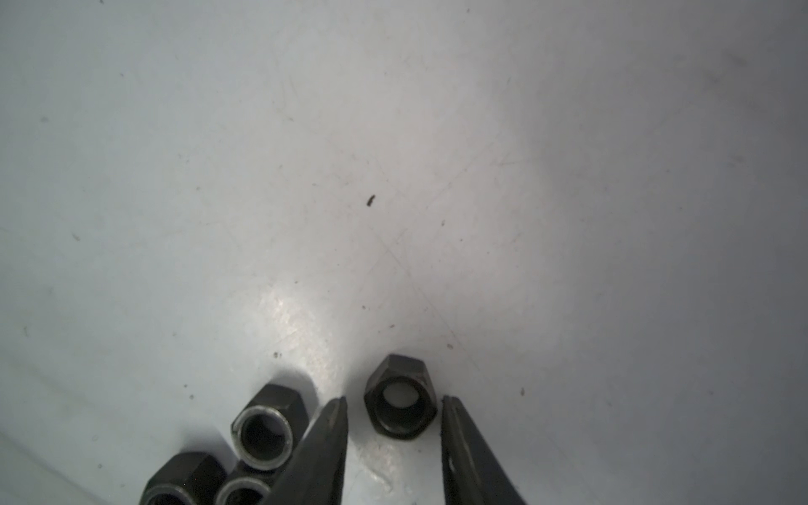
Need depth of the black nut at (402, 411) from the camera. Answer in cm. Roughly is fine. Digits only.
9
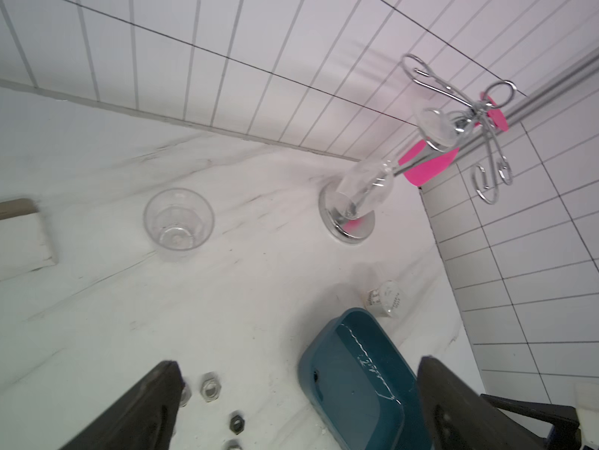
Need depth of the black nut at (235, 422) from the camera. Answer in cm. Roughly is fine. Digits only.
35
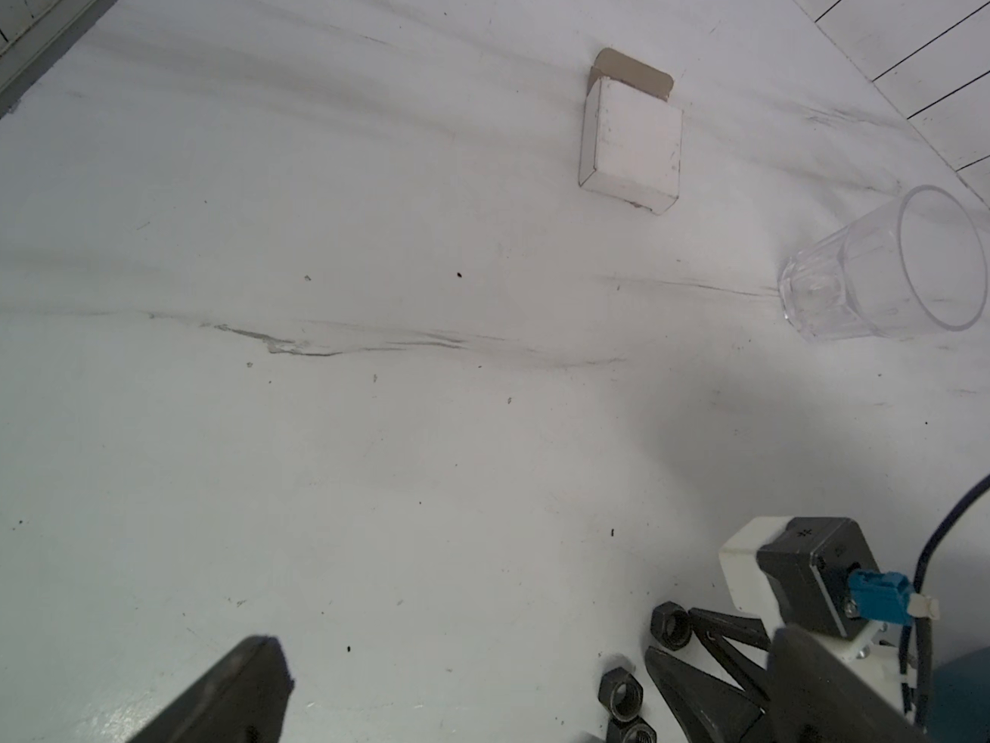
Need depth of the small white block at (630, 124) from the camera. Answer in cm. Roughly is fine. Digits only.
31
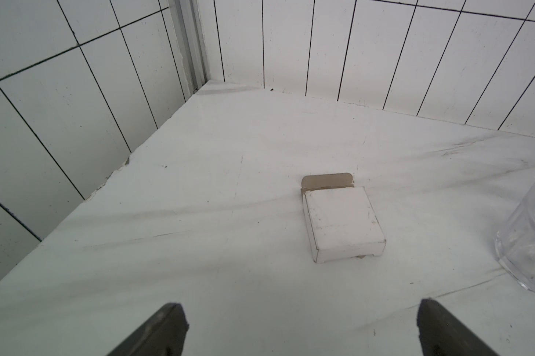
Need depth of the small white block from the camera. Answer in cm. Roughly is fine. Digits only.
21
